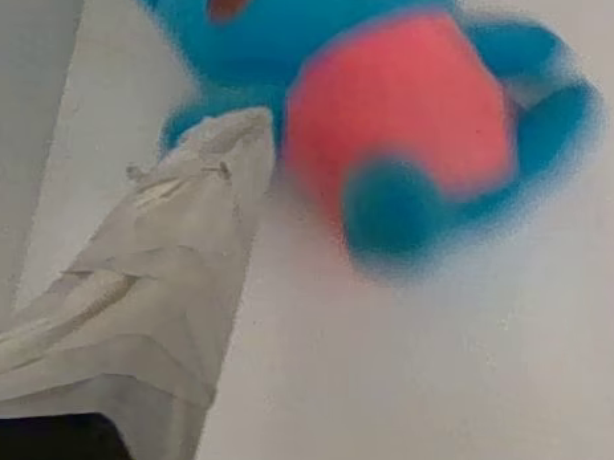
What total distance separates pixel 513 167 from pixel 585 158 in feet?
0.272

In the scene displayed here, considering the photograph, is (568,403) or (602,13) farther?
(602,13)

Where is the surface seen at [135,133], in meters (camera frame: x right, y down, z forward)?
(-0.067, -0.040, 0.368)

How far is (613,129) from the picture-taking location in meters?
0.379

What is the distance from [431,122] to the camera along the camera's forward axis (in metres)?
0.291

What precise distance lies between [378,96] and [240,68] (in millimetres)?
55

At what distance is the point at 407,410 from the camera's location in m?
0.310

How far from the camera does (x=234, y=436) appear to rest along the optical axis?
305 mm

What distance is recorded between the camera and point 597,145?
1.229 ft

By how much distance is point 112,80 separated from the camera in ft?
1.249

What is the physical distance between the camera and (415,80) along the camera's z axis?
0.294 meters

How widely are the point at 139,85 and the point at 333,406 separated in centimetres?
16.2

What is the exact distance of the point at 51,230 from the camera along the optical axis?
0.338m

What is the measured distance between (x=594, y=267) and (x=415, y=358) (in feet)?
0.281

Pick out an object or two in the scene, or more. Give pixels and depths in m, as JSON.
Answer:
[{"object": "bear", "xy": [370, 64], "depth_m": 0.297}]

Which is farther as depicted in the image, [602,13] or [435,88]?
[602,13]

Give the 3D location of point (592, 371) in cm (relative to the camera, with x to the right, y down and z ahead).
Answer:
(10.8, 5.4, 31.7)

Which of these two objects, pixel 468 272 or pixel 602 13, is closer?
pixel 468 272
